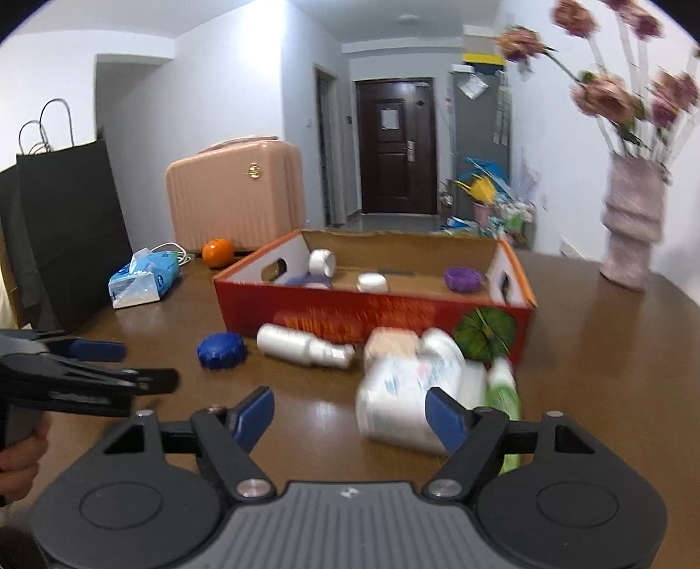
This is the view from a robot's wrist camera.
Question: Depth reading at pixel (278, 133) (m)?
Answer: 2.43 metres

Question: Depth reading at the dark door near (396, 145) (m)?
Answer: 4.11 metres

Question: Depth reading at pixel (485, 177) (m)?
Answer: 2.29 metres

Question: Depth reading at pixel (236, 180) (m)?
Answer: 0.56 metres

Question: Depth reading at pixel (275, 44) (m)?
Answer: 2.03 metres

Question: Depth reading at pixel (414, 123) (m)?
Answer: 3.90 metres

